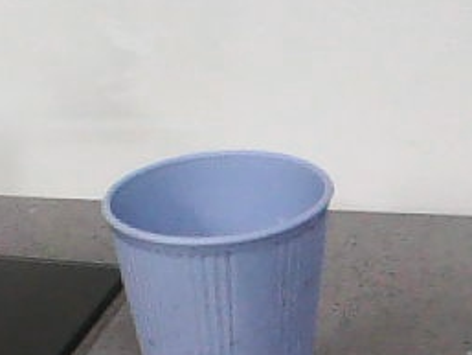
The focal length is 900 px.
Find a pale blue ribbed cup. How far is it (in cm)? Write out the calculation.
Location: (219, 308)
Edges: (126, 297), (316, 320)
Size in the image = sqrt((316 - 126)**2 + (320 - 297)**2) = 191 px
Physical size ~ 6.8 cm
Depth = focal length * physical size / size in the image = 900 * 6.8 / 191 = 32.0 cm
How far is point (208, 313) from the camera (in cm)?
30.0
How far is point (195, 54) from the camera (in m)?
0.552
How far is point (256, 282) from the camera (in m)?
0.292
